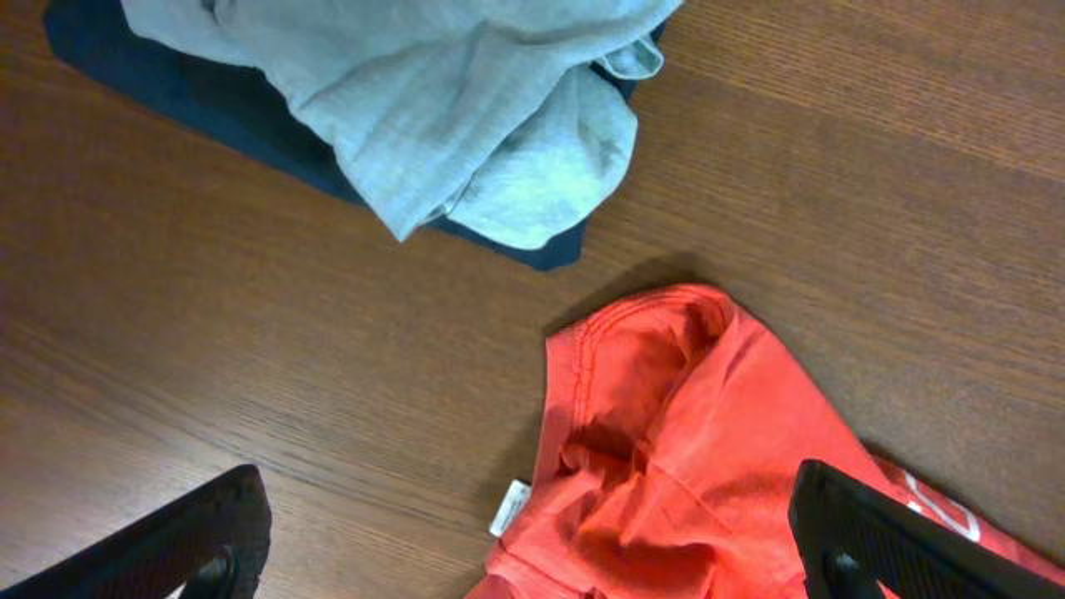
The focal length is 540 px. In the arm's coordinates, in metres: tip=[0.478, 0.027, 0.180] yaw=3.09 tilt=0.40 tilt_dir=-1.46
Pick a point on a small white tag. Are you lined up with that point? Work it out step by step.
Small white tag: at (520, 490)
Where the gripper would land: (557, 346)
Gap right in the image: about -0.019 m
Gap up in the image: about -0.079 m
Image right, in the arm's axes = (cos(yaw), sin(yaw)) = (cos(3.09), sin(3.09)) = (-0.999, 0.052)
Image up, in the arm's axes = (-sin(yaw), cos(yaw)) = (-0.052, -0.999)
Move = gap right * image right + gap up * image up = -0.019 * (-0.999, 0.052) + (-0.079) * (-0.052, -0.999) = (0.023, 0.078) m
New position = tip + move = (0.478, 0.027) + (0.023, 0.078) = (0.501, 0.105) m
Distance to move = sqrt(0.023^2 + 0.078^2) = 0.081 m
Lined up (within 0.02 m)? 0.081 >= 0.02, so no
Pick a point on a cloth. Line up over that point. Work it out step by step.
Cloth: at (689, 415)
Where the gripper would land: (557, 346)
Gap right in the image: about 0.065 m
Gap up in the image: about -0.030 m
Image right, in the arm's axes = (cos(yaw), sin(yaw)) = (cos(3.09), sin(3.09)) = (-0.999, 0.052)
Image up, in the arm's axes = (-sin(yaw), cos(yaw)) = (-0.052, -0.999)
Move = gap right * image right + gap up * image up = 0.065 * (-0.999, 0.052) + (-0.030) * (-0.052, -0.999) = (-0.063, 0.033) m
New position = tip + move = (0.478, 0.027) + (-0.063, 0.033) = (0.415, 0.060) m
Distance to move = sqrt((-0.063)^2 + 0.033^2) = 0.071 m
Already lined up (within 0.02 m)? 0.071 >= 0.02, so no
